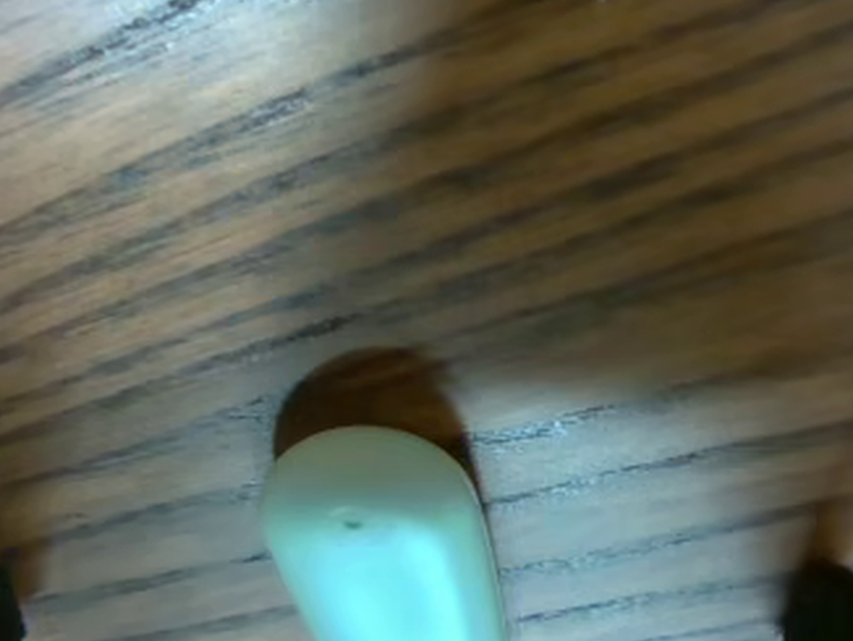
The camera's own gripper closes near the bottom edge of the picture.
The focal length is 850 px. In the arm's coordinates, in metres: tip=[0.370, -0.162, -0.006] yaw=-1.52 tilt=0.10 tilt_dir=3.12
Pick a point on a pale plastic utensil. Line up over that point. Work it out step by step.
Pale plastic utensil: at (378, 540)
Where the gripper would land: (388, 614)
Gap right in the image ~ -0.001 m
Gap up in the image ~ 0.019 m
Image right, in the arm's axes = (cos(yaw), sin(yaw)) = (cos(-1.52), sin(-1.52)) = (0.051, -0.999)
Image up, in the arm's axes = (-sin(yaw), cos(yaw)) = (0.999, 0.051)
Move = gap right * image right + gap up * image up = -0.001 * (0.051, -0.999) + 0.019 * (0.999, 0.051) = (0.019, 0.002) m
New position = tip + move = (0.370, -0.162) + (0.019, 0.002) = (0.389, -0.160) m
Distance to move = sqrt(0.019**2 + 0.002**2) = 0.019 m
Lined up before moving (within 0.02 m)? 0.019 < 0.02, so yes
